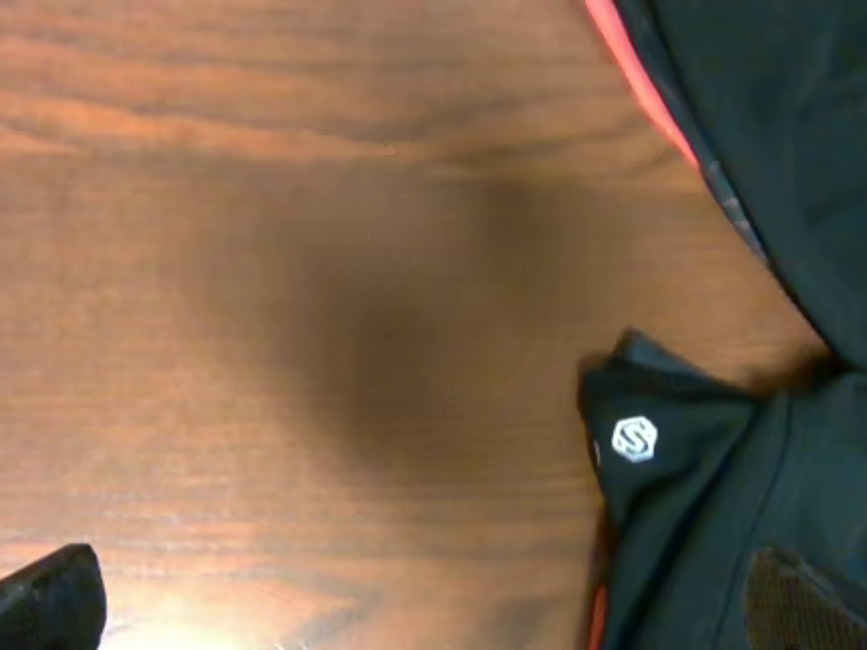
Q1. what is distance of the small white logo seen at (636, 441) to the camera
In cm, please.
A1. Roughly 26.6 cm.

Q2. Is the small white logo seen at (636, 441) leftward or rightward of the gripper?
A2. Right, that's it.

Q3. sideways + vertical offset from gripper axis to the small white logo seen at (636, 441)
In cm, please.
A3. It's 8.8 cm right and 7.0 cm down.

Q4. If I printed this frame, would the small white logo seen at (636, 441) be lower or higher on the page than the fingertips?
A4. In the frame, the small white logo seen at (636, 441) appears higher than the fingertips.

